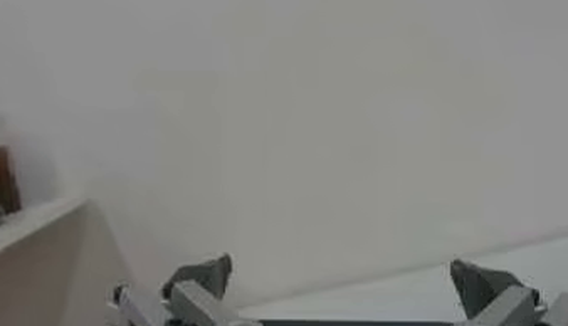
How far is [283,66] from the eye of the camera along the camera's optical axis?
2.251 feet

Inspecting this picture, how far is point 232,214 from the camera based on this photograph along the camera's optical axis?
2.442 ft

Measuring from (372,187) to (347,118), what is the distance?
0.310 feet

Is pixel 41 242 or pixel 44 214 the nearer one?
pixel 44 214

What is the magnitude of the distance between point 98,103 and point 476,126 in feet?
1.591

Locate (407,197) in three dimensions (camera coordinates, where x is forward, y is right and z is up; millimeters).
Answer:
(702, 159, -44)

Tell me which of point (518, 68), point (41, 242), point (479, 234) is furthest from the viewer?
point (41, 242)

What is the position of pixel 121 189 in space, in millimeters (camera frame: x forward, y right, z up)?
(760, -216, -34)

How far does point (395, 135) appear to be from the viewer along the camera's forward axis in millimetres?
686

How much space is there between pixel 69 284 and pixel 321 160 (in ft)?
1.324

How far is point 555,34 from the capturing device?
628 mm

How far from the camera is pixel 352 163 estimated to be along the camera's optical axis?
70.2 centimetres

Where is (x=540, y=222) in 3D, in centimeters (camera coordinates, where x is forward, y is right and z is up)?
(68.2, 32.5, -7.6)

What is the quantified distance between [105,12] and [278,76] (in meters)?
0.233

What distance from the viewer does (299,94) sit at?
69.2cm

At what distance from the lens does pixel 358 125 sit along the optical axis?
0.689 metres

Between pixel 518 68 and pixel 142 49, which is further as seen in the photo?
pixel 142 49

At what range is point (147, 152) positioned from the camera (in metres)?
0.741

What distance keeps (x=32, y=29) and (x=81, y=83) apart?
9.1 cm

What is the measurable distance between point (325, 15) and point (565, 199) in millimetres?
376

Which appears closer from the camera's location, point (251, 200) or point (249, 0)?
point (249, 0)

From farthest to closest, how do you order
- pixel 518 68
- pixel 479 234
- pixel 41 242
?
pixel 41 242
pixel 479 234
pixel 518 68

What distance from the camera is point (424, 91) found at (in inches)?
26.26
